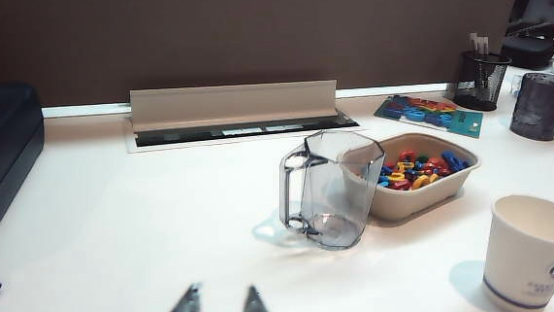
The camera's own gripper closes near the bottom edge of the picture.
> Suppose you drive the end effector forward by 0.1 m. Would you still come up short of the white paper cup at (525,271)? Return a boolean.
True
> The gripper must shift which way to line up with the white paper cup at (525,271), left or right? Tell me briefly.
Easy: right.
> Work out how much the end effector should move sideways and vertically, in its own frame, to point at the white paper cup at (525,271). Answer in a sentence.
Go 0.218 m to the right and 0.196 m down.
